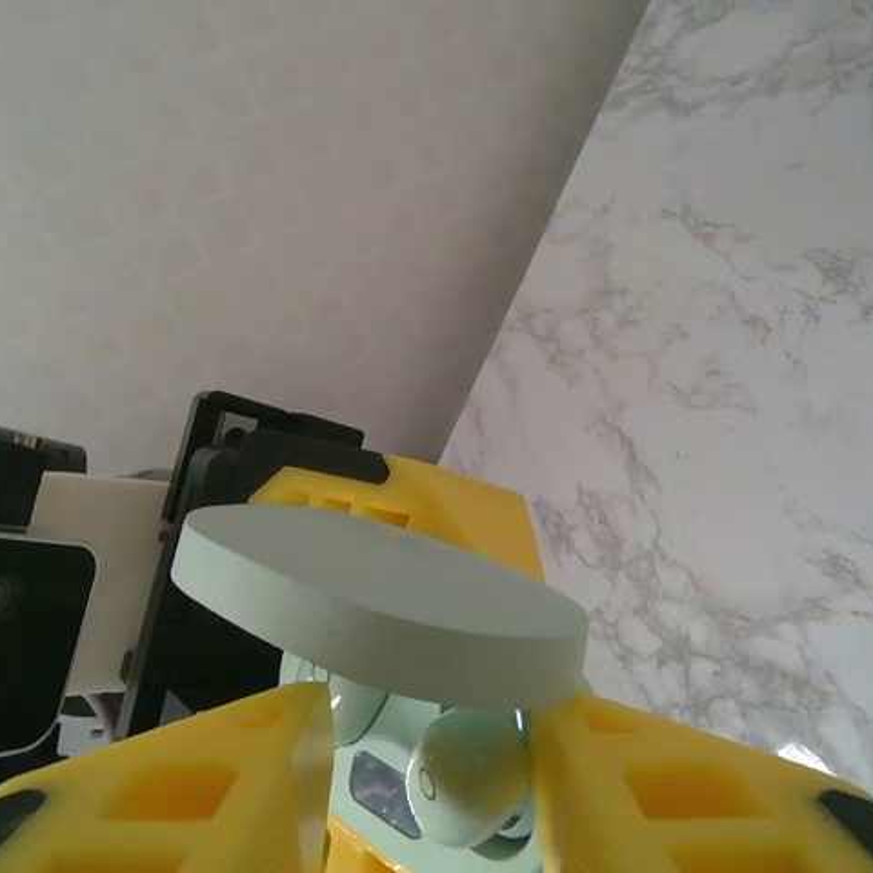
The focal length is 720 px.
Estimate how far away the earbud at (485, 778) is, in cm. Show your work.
True size ~ 1.7 cm
Endpoints: (406, 778), (528, 778)
Size in pixels = 528 - 406 = 122 px
Distance from the camera = focal length * true size / size in pixels = 720 * 1.7 / 122 = 10.0 cm
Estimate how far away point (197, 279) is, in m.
0.64
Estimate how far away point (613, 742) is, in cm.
7.2
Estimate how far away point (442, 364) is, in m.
0.79
